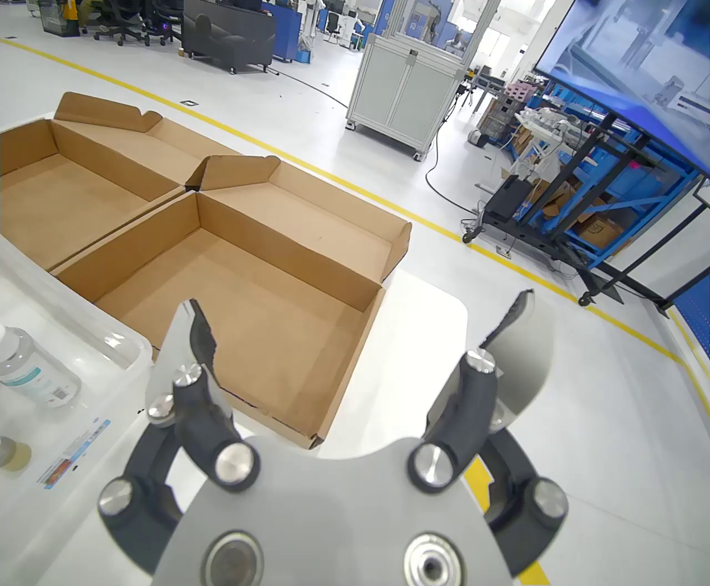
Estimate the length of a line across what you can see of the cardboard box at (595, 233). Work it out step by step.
Physical size: about 21.1 cm
Endpoints: (589, 243), (606, 218)
Size in pixels = sqrt((606 - 589)^2 + (243 - 218)^2) = 30 px
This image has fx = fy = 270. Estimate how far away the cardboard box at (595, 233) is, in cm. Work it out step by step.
Depth = focal length * physical size / size in pixels = 270 * 21.1 / 30 = 189.9 cm
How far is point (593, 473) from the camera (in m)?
0.942
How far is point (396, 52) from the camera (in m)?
2.020
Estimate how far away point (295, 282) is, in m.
0.423
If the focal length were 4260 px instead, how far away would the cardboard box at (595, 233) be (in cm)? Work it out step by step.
Depth = focal length * physical size / size in pixels = 4260 * 21.1 / 30 = 2996.2 cm
